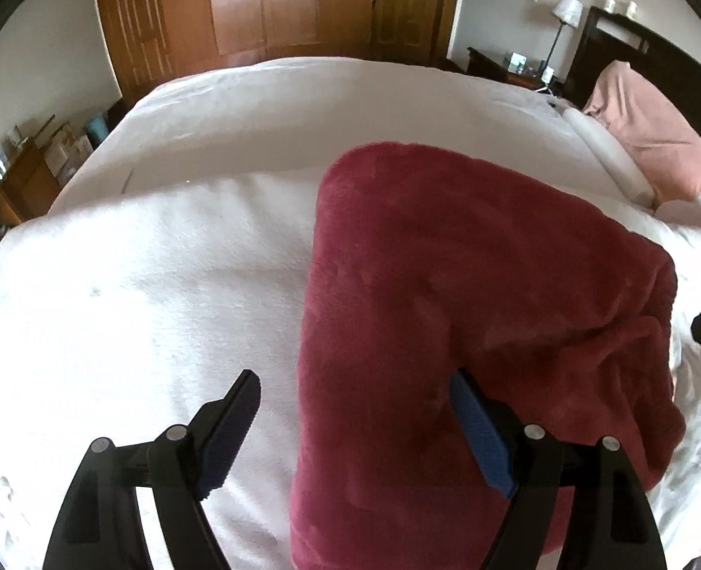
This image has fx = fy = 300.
Q1. Estimate the camera's range to pixel x=344, y=139. Answer in centimetres.
A1. 65.0 centimetres.

Q2. Estimate the camera's range to pixel x=334, y=101. Answer in centimetres.
A2. 77.0 centimetres.

Q3. Estimate the camera's range to pixel x=404, y=101. Answer in centimetres.
A3. 78.3 centimetres.

Q4. Estimate the camera's range to pixel x=166, y=137. Answer in centimetres.
A4. 70.6 centimetres.

Q5. Estimate the camera's range to pixel x=155, y=150. Answer in centimetres.
A5. 67.1 centimetres.

